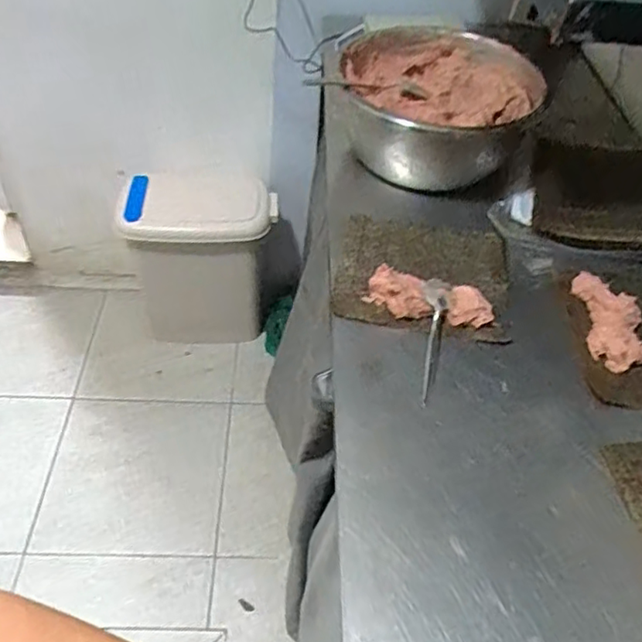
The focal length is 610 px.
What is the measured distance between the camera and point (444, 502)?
1.751ft

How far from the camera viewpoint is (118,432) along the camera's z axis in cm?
152.6

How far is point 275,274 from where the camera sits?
1.56m

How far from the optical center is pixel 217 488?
1.45m

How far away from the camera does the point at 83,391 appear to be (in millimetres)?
1591

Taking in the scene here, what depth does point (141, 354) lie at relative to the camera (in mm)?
1761

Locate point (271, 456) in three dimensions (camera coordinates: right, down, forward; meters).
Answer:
(-0.120, 0.330, 1.485)

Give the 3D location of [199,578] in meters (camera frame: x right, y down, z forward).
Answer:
(-0.258, 0.546, 1.292)

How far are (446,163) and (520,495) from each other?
443 mm

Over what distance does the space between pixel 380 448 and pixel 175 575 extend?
3.006ft

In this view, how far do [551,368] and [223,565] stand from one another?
94.1cm

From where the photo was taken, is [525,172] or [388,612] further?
[525,172]

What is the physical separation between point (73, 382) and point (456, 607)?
136.1cm

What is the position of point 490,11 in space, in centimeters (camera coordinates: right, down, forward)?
(32.9, -60.0, 118.2)

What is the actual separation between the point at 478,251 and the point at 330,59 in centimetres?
55.8

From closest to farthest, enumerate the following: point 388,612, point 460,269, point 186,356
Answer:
point 388,612
point 460,269
point 186,356

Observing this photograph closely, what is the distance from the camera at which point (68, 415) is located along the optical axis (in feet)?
5.11

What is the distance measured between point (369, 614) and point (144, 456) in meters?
1.12

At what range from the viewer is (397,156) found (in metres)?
0.79

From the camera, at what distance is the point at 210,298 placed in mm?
1744

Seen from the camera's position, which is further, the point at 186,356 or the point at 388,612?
the point at 186,356

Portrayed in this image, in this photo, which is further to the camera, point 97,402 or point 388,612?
point 97,402

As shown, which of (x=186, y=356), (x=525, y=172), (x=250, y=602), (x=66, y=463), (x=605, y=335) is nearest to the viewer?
(x=605, y=335)
